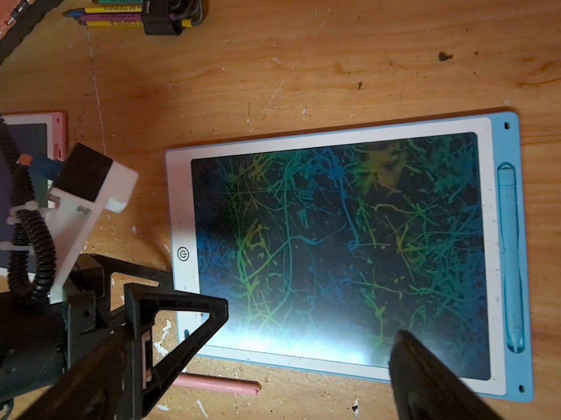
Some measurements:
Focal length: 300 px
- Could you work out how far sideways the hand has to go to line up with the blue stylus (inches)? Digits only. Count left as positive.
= -6.8
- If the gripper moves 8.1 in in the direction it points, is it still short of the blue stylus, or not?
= No.
